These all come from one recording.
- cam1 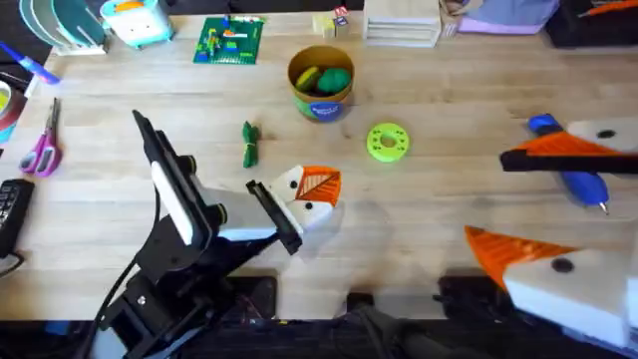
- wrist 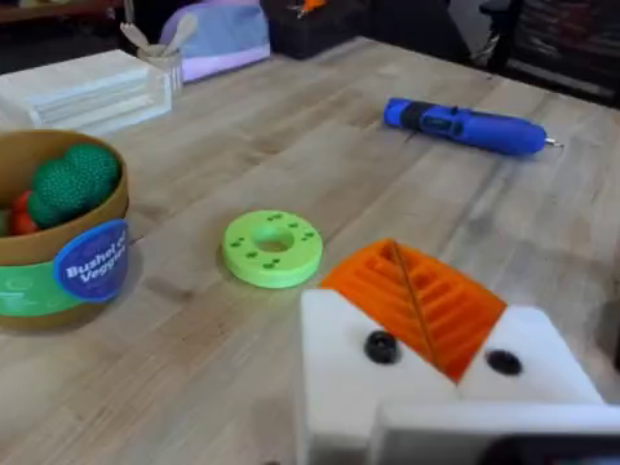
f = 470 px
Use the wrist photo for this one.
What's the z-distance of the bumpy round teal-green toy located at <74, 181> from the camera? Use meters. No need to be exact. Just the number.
0.32
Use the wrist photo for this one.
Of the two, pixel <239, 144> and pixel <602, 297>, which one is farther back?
pixel <239, 144>
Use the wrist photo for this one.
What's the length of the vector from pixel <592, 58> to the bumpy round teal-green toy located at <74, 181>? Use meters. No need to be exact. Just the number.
1.74
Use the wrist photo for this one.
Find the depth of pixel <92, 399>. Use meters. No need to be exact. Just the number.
0.30
